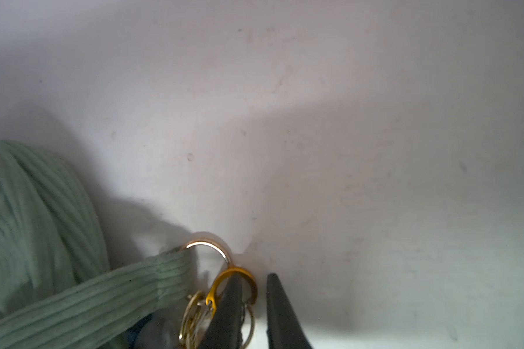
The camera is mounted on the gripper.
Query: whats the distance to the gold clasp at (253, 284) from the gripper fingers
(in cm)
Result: 0.5
